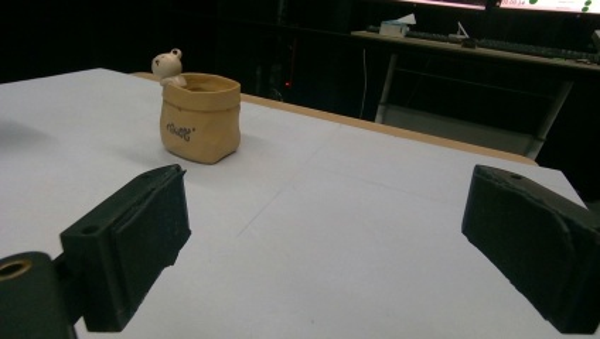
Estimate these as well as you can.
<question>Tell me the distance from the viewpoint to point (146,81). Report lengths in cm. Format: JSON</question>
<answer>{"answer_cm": 57.5}</answer>
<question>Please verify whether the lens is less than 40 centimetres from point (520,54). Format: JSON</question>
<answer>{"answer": false}</answer>
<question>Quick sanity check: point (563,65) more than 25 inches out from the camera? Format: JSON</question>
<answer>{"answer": true}</answer>
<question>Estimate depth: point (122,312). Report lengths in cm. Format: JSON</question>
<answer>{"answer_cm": 6.4}</answer>
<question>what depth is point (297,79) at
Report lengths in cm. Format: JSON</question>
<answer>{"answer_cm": 199.1}</answer>
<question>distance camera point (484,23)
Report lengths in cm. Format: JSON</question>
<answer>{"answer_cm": 161.9}</answer>
